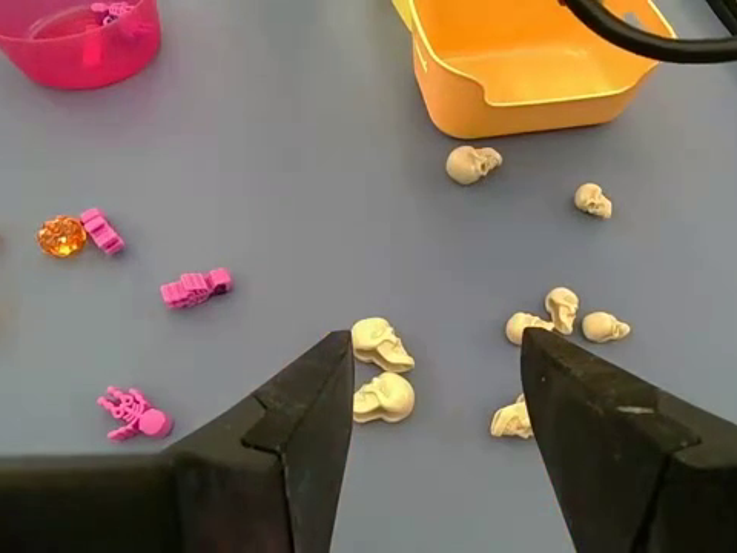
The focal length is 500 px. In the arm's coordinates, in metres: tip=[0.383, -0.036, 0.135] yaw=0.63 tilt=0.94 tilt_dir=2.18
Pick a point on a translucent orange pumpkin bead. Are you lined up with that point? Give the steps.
Translucent orange pumpkin bead: at (60, 237)
Going straight down, the gripper lands at: (402, 482)
Offset right in the picture: about -0.187 m
Offset up in the picture: about 0.120 m
Picture right, in the arm's axes = (cos(yaw), sin(yaw)) = (cos(0.63), sin(0.63)) = (0.808, 0.589)
Picture up, in the arm's axes = (-sin(yaw), cos(yaw)) = (-0.589, 0.808)
Move = offset right * picture right + offset up * picture up = -0.187 * (0.808, 0.589) + 0.120 * (-0.589, 0.808) = (-0.222, -0.013) m
Target = tip + move = (0.383, -0.036) + (-0.222, -0.013) = (0.161, -0.049) m
Distance to move = sqrt((-0.222)^2 + (-0.013)^2) = 0.222 m
Lined up (within 0.02 m)? 0.222 >= 0.02, so no
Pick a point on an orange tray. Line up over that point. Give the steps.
Orange tray: at (521, 74)
Going straight down, the gripper lands at: (402, 482)
Offset right in the picture: about 0.090 m
Offset up in the picture: about 0.276 m
Picture right, in the arm's axes = (cos(yaw), sin(yaw)) = (cos(0.63), sin(0.63)) = (0.808, 0.589)
Picture up, in the arm's axes = (-sin(yaw), cos(yaw)) = (-0.589, 0.808)
Move = offset right * picture right + offset up * picture up = 0.090 * (0.808, 0.589) + 0.276 * (-0.589, 0.808) = (-0.090, 0.276) m
Target = tip + move = (0.383, -0.036) + (-0.090, 0.276) = (0.293, 0.240) m
Distance to move = sqrt((-0.090)^2 + 0.276^2) = 0.290 m
Lined up before moving (within 0.02 m)? 0.290 >= 0.02, so no
